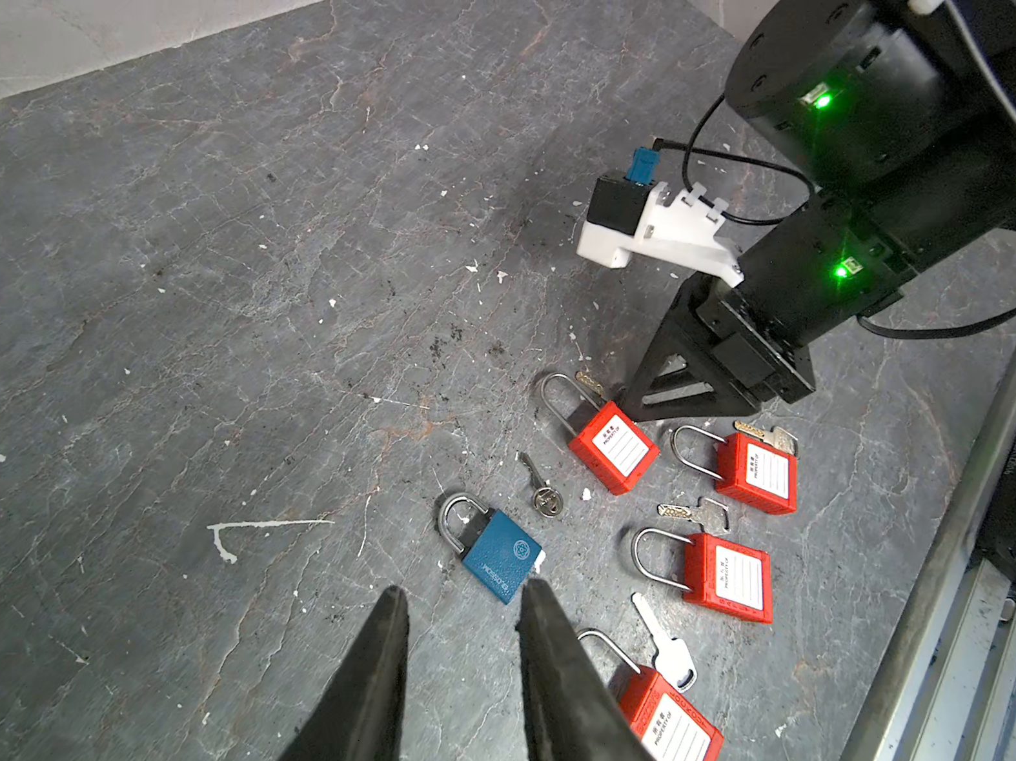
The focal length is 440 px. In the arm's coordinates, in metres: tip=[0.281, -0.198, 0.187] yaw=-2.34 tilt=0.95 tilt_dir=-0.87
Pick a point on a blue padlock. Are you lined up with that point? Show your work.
Blue padlock: pixel (502, 557)
Spot straight below the gripper: (420, 611)
Error right in the picture ≈ 0.047 m
Error up in the picture ≈ 0.026 m
Picture right, in the arm's axes = (cos(yaw), sin(yaw)) = (cos(-2.34), sin(-2.34)) = (-0.696, -0.718)
Picture up, in the arm's axes = (-sin(yaw), cos(yaw)) = (0.718, -0.696)
Move = error right · picture right + error up · picture up = 0.047 · (-0.696, -0.718) + 0.026 · (0.718, -0.696) = (-0.014, -0.052) m
New position = tip + move = (0.281, -0.198) + (-0.014, -0.052) = (0.267, -0.250) m
Distance to move = √((-0.014)² + (-0.052)²) = 0.054 m
Lined up (within 0.02 m)? 0.054 ≥ 0.02, so no
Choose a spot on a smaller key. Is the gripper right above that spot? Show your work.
Smaller key: pixel (545, 501)
Spot straight below the gripper: (420, 611)
Error right in the picture ≈ 0.080 m
Error up in the picture ≈ 0.060 m
Picture right, in the arm's axes = (cos(yaw), sin(yaw)) = (cos(-2.34), sin(-2.34)) = (-0.696, -0.718)
Picture up, in the arm's axes = (-sin(yaw), cos(yaw)) = (0.718, -0.696)
Move = error right · picture right + error up · picture up = 0.080 · (-0.696, -0.718) + 0.060 · (0.718, -0.696) = (-0.013, -0.099) m
New position = tip + move = (0.281, -0.198) + (-0.013, -0.099) = (0.268, -0.297) m
Distance to move = √((-0.013)² + (-0.099)²) = 0.100 m
Lined up (within 0.02 m)? 0.100 ≥ 0.02, so no
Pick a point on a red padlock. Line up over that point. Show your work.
Red padlock: pixel (618, 453)
Spot straight below the gripper: (420, 611)
Error right in the picture ≈ 0.127 m
Error up in the picture ≈ 0.085 m
Picture right, in the arm's axes = (cos(yaw), sin(yaw)) = (cos(-2.34), sin(-2.34)) = (-0.696, -0.718)
Picture up, in the arm's axes = (-sin(yaw), cos(yaw)) = (0.718, -0.696)
Move = error right · picture right + error up · picture up = 0.127 · (-0.696, -0.718) + 0.085 · (0.718, -0.696) = (-0.027, -0.150) m
New position = tip + move = (0.281, -0.198) + (-0.027, -0.150) = (0.254, -0.348) m
Distance to move = √((-0.027)² + (-0.150)²) = 0.152 m
Lined up before the move (within 0.02 m)? 0.152 ≥ 0.02, so no
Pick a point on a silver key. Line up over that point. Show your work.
Silver key: pixel (674, 665)
Spot straight below the gripper: (420, 611)
Error right in the picture ≈ 0.152 m
Error up in the picture ≈ -0.028 m
Picture right, in the arm's axes = (cos(yaw), sin(yaw)) = (cos(-2.34), sin(-2.34)) = (-0.696, -0.718)
Picture up, in the arm's axes = (-sin(yaw), cos(yaw)) = (0.718, -0.696)
Move = error right · picture right + error up · picture up = 0.152 · (-0.696, -0.718) + (-0.028) · (0.718, -0.696) = (-0.126, -0.090) m
New position = tip + move = (0.281, -0.198) + (-0.126, -0.090) = (0.155, -0.288) m
Distance to move = √((-0.126)² + (-0.090)²) = 0.155 m
Lined up before the move (within 0.02 m)? 0.155 ≥ 0.02, so no
